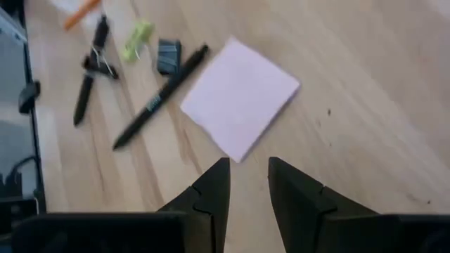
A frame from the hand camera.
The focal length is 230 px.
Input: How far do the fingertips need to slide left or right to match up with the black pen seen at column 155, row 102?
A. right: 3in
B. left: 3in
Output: B
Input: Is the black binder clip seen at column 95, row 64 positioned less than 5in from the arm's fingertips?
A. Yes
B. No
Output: B
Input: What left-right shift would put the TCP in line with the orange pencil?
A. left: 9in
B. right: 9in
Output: A
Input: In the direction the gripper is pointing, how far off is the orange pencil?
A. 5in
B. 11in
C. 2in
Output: B
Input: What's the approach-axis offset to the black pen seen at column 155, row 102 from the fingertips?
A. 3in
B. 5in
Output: B
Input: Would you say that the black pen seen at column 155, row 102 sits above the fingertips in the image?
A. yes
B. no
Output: A
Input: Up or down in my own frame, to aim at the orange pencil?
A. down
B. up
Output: B
